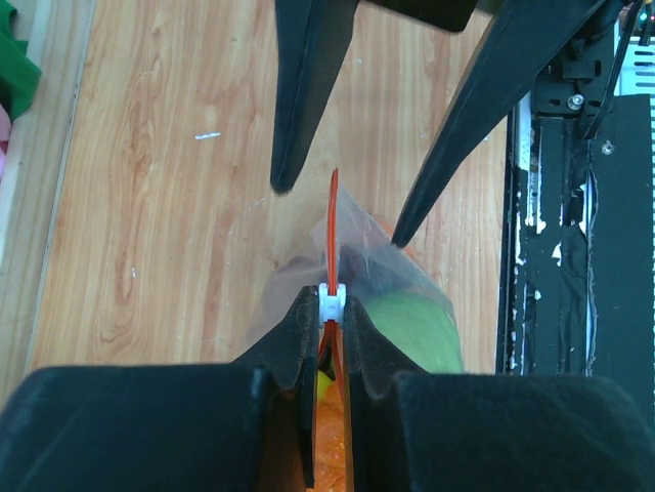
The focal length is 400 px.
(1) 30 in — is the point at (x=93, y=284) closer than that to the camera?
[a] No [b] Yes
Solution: b
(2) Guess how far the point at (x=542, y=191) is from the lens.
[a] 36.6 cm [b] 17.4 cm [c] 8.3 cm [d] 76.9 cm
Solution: a
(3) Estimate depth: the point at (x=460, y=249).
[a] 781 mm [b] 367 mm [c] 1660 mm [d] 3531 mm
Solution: b
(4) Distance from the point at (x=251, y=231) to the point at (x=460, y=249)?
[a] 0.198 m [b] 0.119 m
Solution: a
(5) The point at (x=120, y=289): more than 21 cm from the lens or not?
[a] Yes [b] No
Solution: a
